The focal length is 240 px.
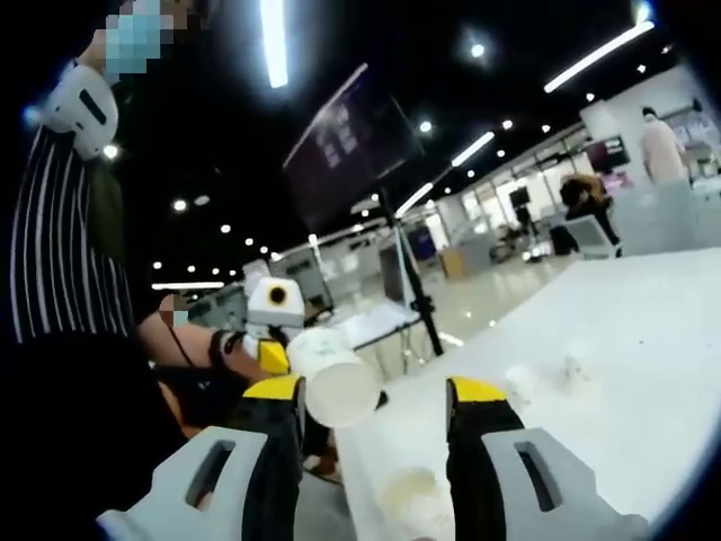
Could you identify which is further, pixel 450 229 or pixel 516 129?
pixel 450 229

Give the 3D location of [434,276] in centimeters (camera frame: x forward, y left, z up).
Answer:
(576.2, -150.5, -6.3)

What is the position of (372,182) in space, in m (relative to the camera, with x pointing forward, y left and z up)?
(0.611, 0.002, 0.248)

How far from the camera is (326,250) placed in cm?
551.6

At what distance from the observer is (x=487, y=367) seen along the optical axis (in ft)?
1.604

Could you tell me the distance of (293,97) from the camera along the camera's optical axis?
6.150 feet

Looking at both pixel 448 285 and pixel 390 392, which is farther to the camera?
pixel 448 285

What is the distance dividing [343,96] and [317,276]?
202.59 inches

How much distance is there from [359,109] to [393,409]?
0.764m

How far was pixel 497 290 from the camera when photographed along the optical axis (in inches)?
143.54

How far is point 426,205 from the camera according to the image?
5.606 metres

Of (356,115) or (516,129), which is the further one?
(516,129)

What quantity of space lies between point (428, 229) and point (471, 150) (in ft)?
7.318

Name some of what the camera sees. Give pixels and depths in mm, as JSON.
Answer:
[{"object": "held cup", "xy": [330, 375], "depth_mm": 142}]

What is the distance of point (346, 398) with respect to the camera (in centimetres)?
14.4

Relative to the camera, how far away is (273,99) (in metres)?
1.788

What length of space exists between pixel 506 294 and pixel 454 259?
2.059 m

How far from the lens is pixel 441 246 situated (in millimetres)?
5592
